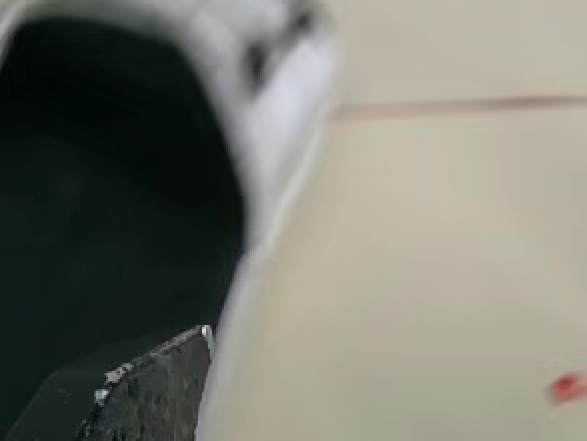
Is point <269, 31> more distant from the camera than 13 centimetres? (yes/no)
Yes.
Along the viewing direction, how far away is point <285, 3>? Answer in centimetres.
About 23.1 centimetres.
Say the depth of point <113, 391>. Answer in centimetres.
Approximately 7.3 centimetres.
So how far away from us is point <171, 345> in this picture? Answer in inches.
Looks like 3.6 inches.
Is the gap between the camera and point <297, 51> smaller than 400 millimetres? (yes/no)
Yes.
